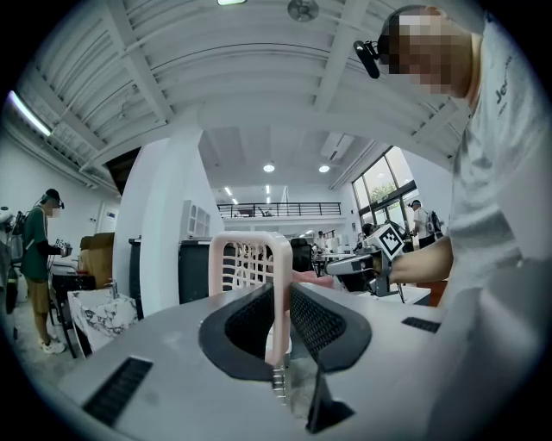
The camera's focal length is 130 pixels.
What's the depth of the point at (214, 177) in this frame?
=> Approximately 6.47 meters
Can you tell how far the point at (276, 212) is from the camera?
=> Approximately 7.04 meters
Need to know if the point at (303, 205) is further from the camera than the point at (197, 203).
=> Yes
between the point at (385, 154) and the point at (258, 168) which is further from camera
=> The point at (258, 168)
